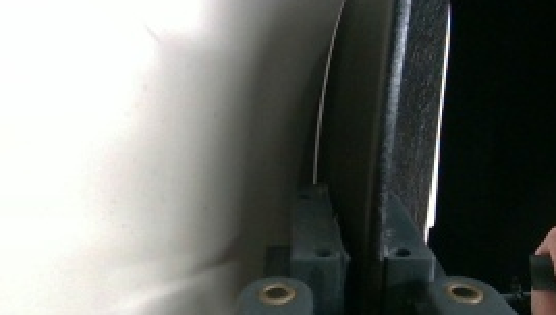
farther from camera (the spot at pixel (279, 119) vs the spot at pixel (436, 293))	the spot at pixel (279, 119)
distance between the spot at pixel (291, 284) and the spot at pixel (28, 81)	0.05 meters
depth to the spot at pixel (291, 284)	0.07 meters
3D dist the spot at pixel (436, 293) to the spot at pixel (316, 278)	0.02 meters
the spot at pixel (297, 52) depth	0.13 meters
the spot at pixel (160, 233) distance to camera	0.08 meters
